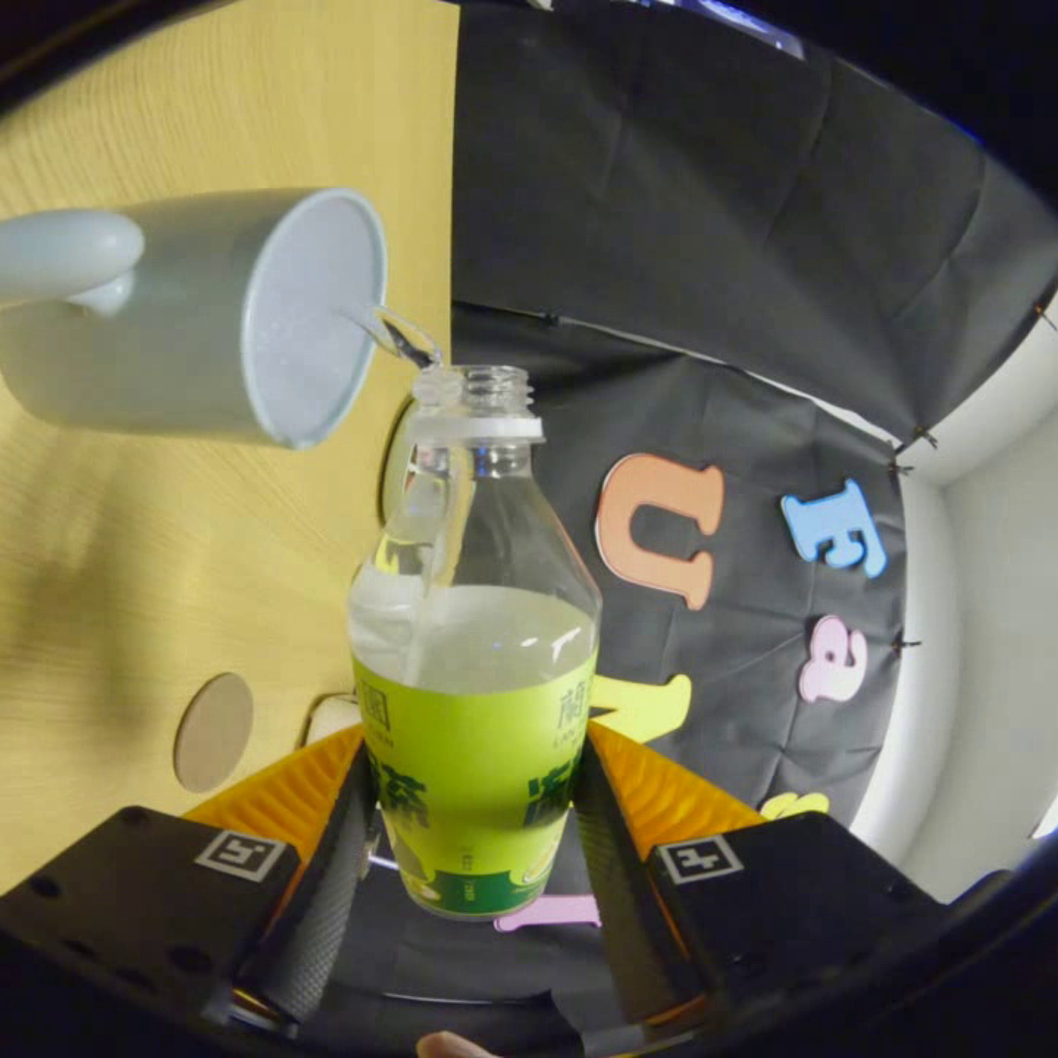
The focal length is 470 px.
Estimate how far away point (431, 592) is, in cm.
9.5
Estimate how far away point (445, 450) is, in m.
0.102
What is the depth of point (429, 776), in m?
0.094
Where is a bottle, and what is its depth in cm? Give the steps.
Location: (472, 589)
Endpoints: (351, 642), (597, 642)
Span in pixels = 597 - 351 = 246 px
Actual span ≈ 5.3 cm
Distance from the camera = focal length · actual span / span in pixels = 470 · 5.3 / 246 = 10.1 cm
